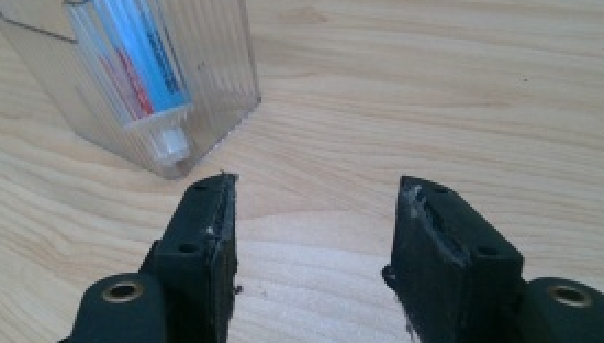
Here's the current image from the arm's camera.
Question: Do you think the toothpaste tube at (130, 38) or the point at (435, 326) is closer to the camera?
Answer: point at (435, 326)

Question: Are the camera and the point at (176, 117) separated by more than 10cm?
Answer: yes

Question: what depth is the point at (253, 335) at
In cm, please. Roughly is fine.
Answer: 19

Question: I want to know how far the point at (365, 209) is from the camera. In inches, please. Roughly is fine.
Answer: 9

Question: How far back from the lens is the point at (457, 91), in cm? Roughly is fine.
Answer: 27

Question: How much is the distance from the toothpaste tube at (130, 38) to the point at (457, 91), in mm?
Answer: 176

